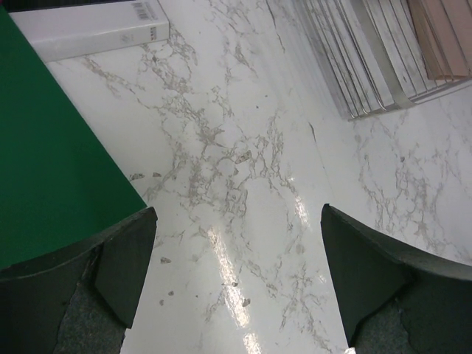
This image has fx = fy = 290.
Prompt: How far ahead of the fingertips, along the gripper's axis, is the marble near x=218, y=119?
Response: ~19.5 centimeters

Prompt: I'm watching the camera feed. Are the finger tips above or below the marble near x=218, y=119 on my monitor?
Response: below

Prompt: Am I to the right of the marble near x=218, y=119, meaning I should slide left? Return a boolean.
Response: true

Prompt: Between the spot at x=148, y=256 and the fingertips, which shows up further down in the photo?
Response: the spot at x=148, y=256

